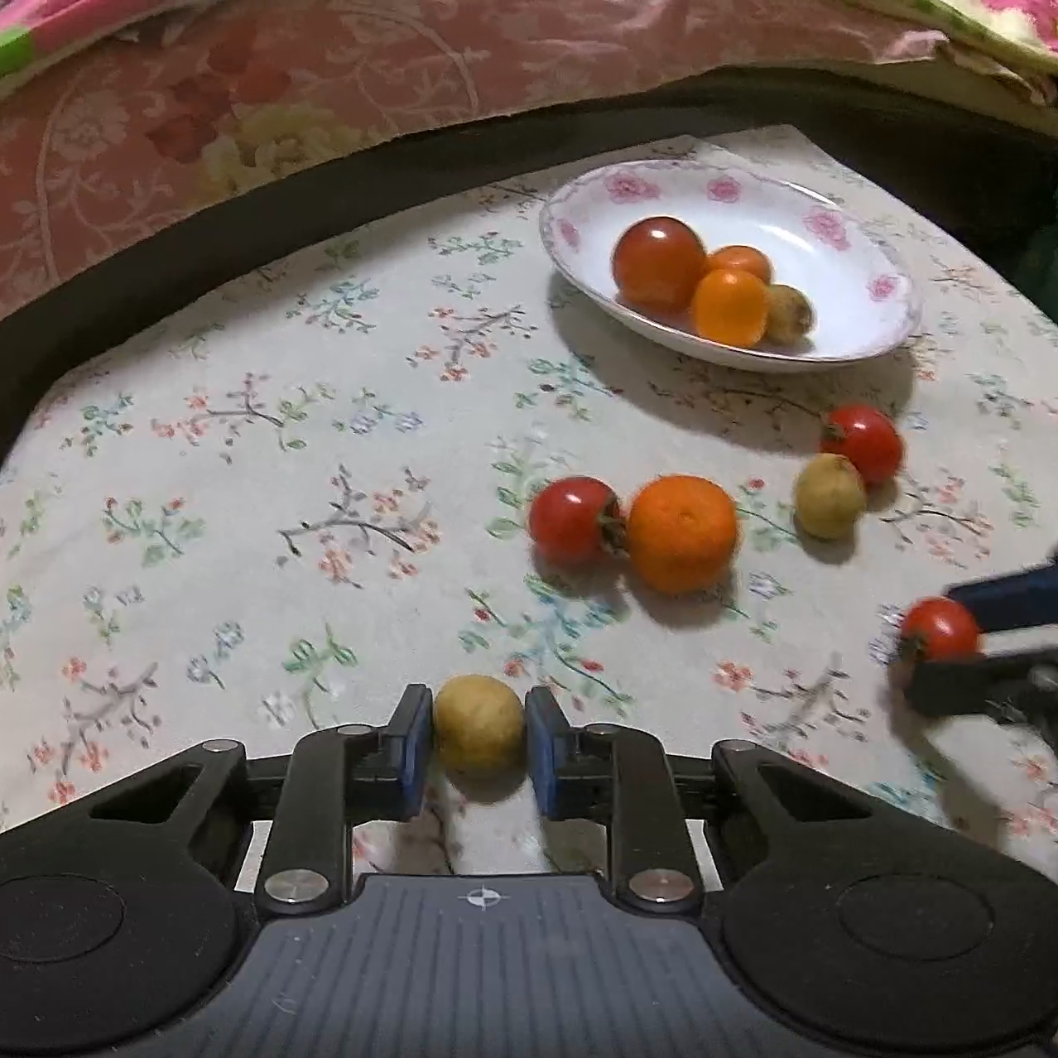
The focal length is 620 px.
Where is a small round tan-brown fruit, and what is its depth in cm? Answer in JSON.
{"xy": [477, 711], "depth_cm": 14.8}
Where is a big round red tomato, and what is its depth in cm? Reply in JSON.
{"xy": [858, 431], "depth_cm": 18.4}
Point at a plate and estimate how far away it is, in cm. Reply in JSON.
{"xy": [858, 289], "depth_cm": 24.1}
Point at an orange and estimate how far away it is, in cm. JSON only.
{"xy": [680, 521], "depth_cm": 16.6}
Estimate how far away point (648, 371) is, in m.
0.237
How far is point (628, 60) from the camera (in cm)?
27.5
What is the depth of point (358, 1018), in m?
0.040
